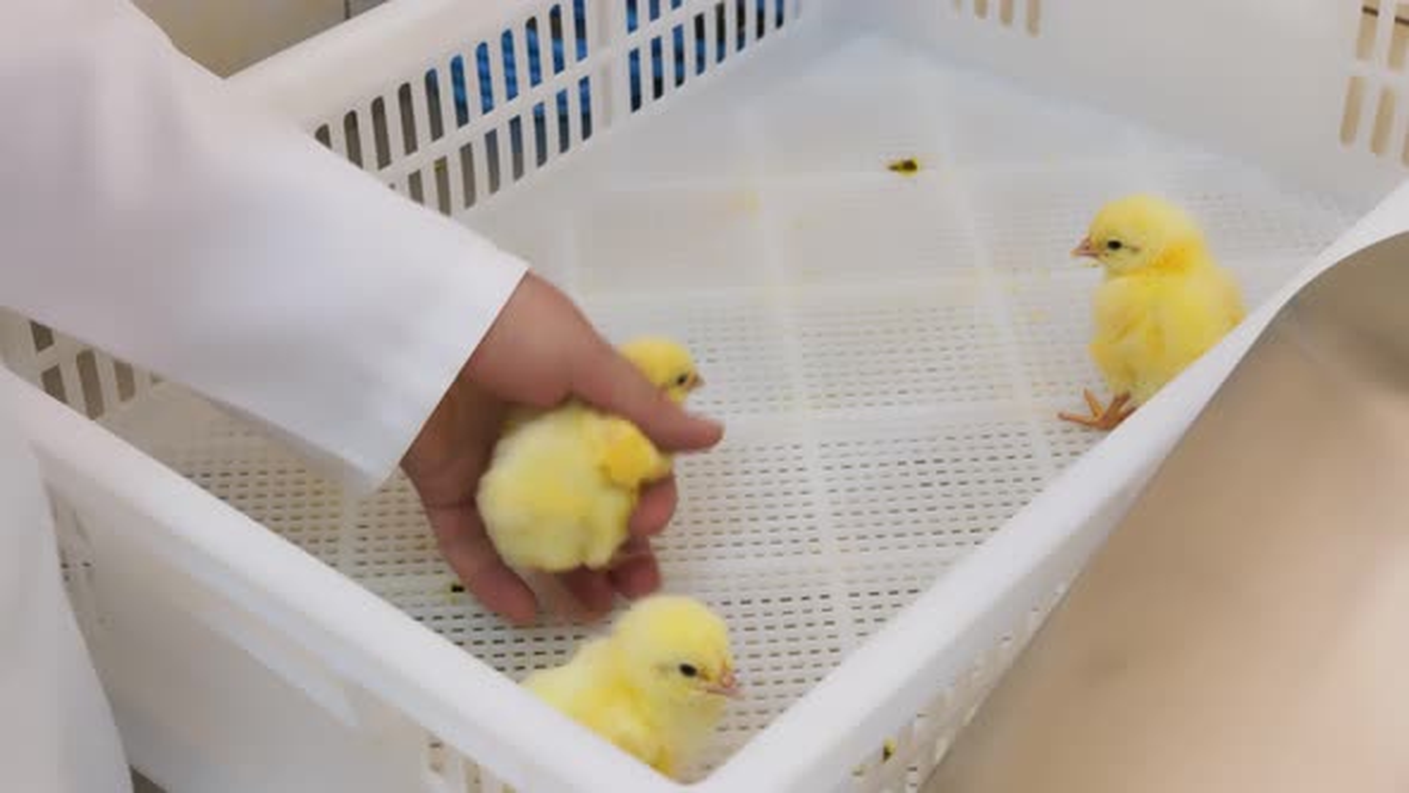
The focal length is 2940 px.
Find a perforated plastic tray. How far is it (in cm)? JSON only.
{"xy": [805, 335], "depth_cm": 124.9}
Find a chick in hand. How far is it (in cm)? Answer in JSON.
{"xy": [576, 474], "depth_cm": 106.9}
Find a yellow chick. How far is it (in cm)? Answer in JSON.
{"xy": [1152, 302], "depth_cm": 116.3}
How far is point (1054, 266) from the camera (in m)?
1.283
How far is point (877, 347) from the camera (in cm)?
124.1
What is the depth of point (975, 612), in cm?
91.3
